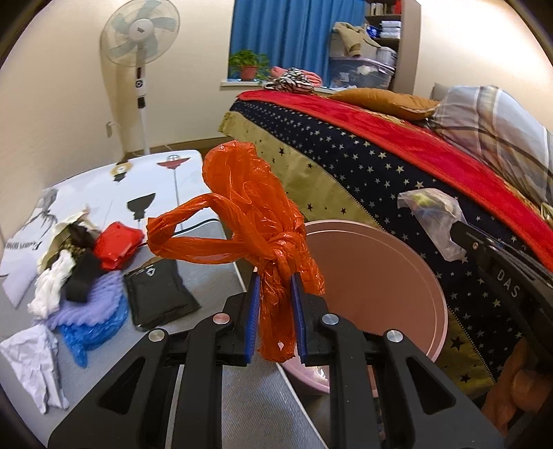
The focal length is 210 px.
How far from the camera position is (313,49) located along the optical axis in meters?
1.734

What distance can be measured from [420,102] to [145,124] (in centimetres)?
146.7

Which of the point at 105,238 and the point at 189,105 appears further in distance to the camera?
the point at 189,105

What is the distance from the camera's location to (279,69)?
162.8 cm

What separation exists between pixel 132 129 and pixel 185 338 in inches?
61.60

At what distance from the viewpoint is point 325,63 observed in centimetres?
188.3

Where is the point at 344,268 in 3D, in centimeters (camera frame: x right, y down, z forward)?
(11.4, 7.1, 33.9)

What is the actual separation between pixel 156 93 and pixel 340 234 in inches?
56.29

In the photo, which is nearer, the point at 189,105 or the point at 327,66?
the point at 189,105

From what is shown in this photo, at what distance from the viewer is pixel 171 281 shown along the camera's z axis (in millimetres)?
198

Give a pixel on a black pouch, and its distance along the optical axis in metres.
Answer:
(159, 294), 0.183 metres

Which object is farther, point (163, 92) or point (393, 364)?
point (163, 92)

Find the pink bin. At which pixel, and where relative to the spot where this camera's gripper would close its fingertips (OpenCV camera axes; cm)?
(373, 276), offset (16.1, 5.0, 18.9)

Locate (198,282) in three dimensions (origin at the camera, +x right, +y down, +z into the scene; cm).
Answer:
(-7.9, 5.8, 20.1)

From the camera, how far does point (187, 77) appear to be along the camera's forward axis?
1065 mm

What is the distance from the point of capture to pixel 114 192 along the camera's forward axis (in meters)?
0.326

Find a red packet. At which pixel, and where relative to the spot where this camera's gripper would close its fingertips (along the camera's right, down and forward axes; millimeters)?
(118, 245), offset (-186, -11, 69)

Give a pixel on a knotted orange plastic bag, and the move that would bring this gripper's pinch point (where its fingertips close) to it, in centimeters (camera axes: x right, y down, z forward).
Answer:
(256, 214), offset (-1.1, -4.1, -1.5)

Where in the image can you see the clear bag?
(432, 218)

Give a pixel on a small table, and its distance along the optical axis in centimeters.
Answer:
[242,397], 11.9 centimeters

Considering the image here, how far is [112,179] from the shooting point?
362 millimetres

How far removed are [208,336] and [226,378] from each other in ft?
0.342

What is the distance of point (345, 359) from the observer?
54 mm
